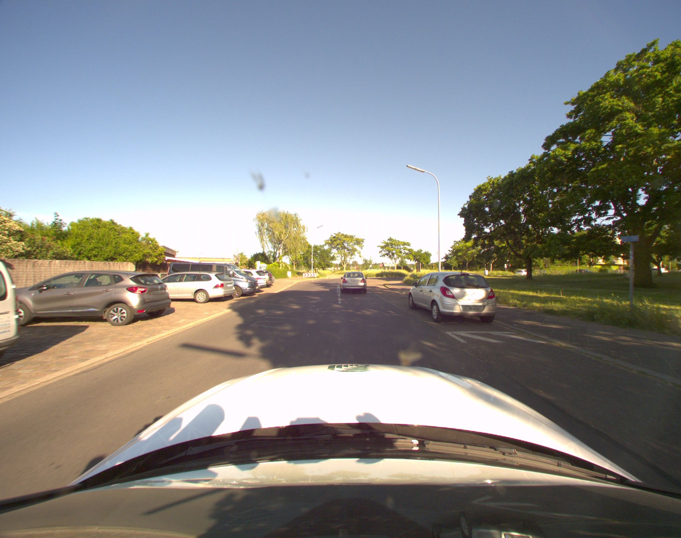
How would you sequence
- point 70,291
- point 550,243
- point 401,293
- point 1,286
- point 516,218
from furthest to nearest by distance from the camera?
point 516,218 → point 550,243 → point 401,293 → point 70,291 → point 1,286

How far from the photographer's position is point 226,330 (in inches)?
258

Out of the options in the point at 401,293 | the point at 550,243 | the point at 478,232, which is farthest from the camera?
the point at 478,232

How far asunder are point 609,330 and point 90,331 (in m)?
12.8

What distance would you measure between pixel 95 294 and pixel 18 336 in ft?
11.0

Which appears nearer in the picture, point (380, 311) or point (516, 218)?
point (380, 311)

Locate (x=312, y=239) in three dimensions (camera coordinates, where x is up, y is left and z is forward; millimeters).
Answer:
(4745, 5737, 44298)

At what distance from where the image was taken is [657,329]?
5874mm

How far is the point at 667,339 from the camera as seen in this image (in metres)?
5.23

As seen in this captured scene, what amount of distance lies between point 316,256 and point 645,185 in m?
43.3

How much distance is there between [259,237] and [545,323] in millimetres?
46969

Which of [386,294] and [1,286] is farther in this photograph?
[386,294]

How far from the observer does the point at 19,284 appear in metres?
4.33

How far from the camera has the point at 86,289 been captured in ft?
23.7

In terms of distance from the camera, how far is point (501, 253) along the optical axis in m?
30.0

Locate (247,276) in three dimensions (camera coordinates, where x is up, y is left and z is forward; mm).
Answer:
(-520, 5813, 15208)

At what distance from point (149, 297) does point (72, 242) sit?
9.62 meters

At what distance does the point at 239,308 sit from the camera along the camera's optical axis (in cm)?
1063

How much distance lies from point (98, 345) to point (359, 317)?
20.8ft

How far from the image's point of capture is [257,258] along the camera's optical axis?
53.5 m

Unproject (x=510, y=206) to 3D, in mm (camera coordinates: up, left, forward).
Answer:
(6461, -17689, 27349)

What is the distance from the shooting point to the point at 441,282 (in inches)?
291

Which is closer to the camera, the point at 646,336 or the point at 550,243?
the point at 646,336
